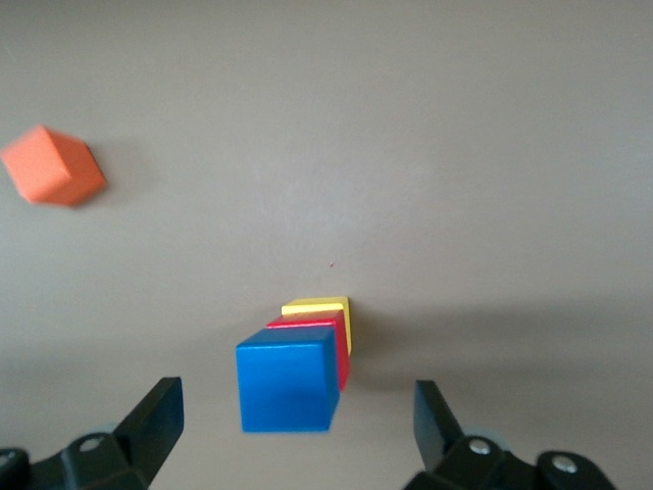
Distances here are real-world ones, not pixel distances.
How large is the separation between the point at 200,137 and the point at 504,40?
0.951ft

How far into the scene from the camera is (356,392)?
35.8 cm

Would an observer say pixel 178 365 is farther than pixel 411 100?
Yes

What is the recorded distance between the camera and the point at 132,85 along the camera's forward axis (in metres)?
0.39

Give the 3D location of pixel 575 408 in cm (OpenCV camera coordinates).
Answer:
(20.9, 13.8, 33.2)

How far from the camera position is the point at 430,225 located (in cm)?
35.0

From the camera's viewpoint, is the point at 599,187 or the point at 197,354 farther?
the point at 197,354

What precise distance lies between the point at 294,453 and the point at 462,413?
0.519 ft

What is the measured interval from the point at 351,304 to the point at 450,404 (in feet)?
0.40

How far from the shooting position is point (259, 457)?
1.219 ft

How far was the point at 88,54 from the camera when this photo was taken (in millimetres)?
399

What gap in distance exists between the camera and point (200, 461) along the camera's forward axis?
1.246ft

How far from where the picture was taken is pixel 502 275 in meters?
0.34

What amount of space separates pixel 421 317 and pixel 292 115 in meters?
0.22

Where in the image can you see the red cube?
(341, 347)

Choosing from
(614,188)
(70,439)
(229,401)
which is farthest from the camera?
(70,439)

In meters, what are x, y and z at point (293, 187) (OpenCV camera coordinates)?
(-0.033, -0.055, 0.368)

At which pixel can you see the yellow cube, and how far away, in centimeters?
(322, 306), 32.0 centimeters

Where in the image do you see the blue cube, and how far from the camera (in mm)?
[287,388], 208 mm

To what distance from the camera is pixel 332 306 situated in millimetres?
322
